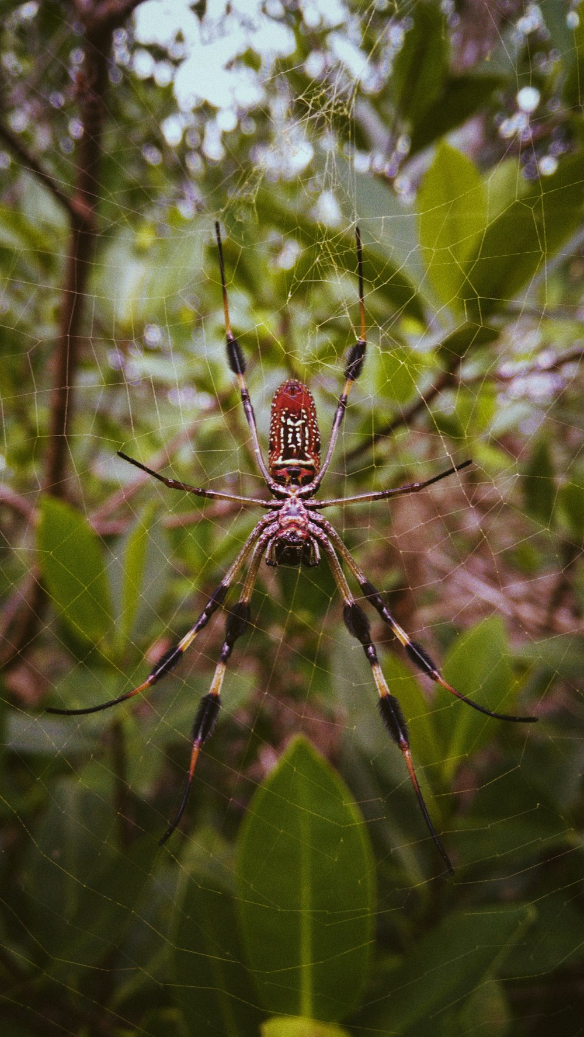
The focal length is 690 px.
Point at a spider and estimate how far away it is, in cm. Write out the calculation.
Location: (296, 545)
Edges: (219, 228), (452, 871)
Span in the image = √((452 - 219)² + (871 - 228)²) = 684 px
Physical span ≈ 10.3 cm
Depth = focal length × physical span / span in the image = 690 × 10.3 / 684 = 10.4 cm
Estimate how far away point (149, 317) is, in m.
0.137
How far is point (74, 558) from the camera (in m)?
0.095
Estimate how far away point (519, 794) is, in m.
0.099
